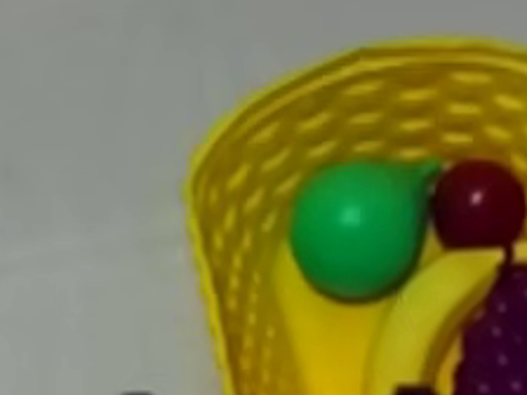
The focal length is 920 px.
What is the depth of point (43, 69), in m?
0.545
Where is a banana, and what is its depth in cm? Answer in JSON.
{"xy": [441, 297], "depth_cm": 41.0}
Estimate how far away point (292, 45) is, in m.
0.529
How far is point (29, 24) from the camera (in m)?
0.562
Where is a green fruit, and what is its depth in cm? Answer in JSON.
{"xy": [358, 222], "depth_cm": 41.3}
